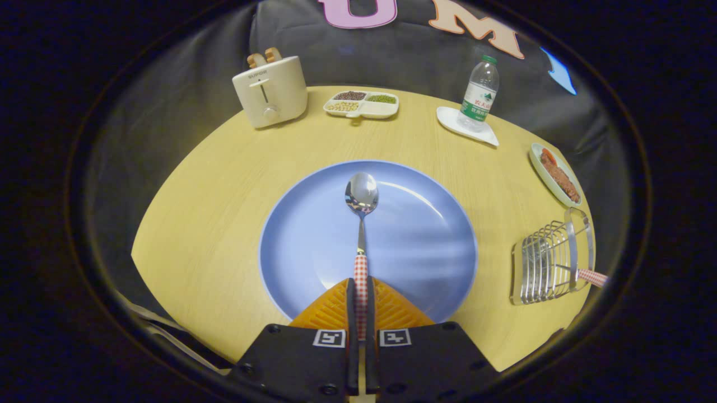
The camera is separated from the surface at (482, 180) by 23 cm.
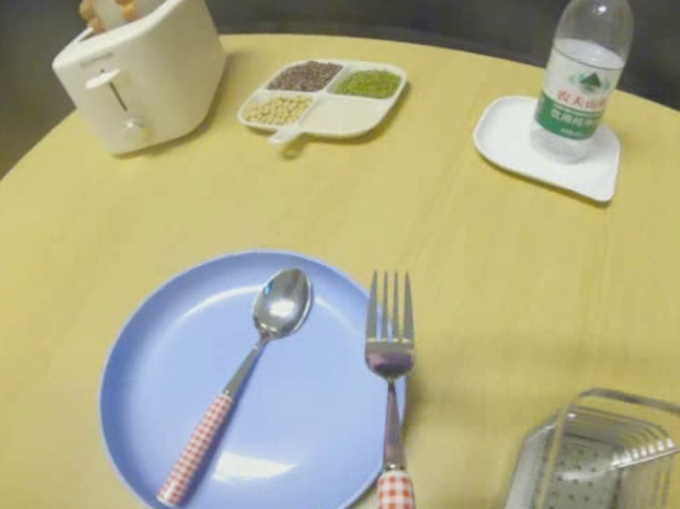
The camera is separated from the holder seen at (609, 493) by 22 cm.
